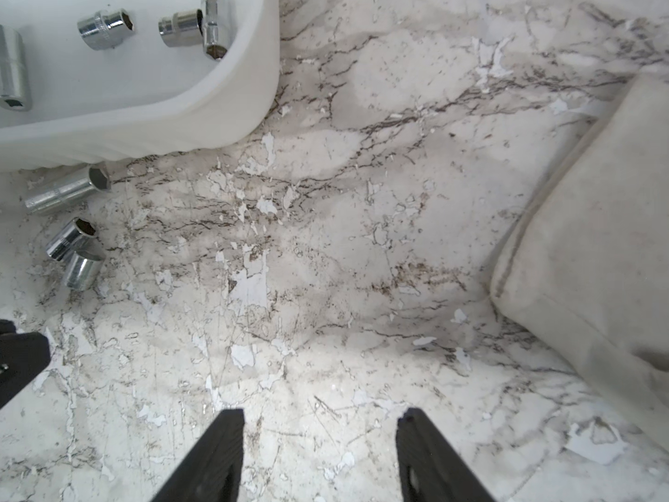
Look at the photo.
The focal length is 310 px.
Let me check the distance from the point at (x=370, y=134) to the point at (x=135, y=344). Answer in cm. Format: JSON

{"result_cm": 18.4}

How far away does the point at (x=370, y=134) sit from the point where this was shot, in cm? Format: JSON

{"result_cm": 18.0}

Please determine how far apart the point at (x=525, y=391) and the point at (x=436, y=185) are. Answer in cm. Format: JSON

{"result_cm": 10.8}

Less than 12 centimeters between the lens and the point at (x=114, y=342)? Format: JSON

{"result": false}

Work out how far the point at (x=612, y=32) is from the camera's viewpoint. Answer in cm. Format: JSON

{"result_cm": 17.3}

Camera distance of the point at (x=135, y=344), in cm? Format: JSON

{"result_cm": 18.4}

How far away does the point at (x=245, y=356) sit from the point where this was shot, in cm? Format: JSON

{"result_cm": 17.8}

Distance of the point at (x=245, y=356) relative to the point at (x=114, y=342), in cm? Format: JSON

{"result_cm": 8.6}

